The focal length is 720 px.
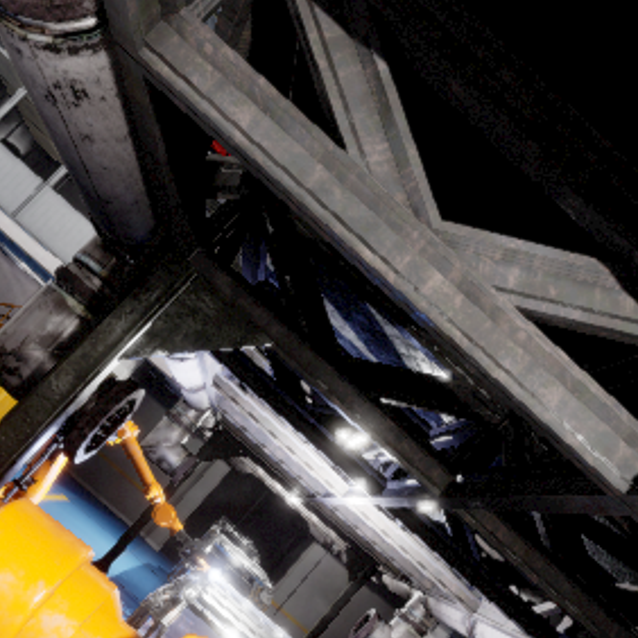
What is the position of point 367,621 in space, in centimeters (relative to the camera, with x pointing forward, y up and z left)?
(1018, -454, -73)

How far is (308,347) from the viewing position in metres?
4.15

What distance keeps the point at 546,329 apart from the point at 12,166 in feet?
58.9

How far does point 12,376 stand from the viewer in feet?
13.6

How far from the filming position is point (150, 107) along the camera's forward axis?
8.26 feet

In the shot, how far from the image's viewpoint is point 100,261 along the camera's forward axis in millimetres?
4322

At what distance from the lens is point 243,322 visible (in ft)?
12.9

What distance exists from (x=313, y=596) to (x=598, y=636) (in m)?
18.2

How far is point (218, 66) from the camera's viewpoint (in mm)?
2290

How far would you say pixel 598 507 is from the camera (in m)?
2.31

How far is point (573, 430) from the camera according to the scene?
2138 mm

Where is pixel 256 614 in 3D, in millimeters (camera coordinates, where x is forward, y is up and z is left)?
(7878, -3420, 715)

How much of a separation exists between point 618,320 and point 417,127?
124cm

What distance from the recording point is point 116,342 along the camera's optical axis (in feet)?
12.3

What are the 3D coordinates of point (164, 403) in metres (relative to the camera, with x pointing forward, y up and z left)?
(21.71, -2.69, 4.63)
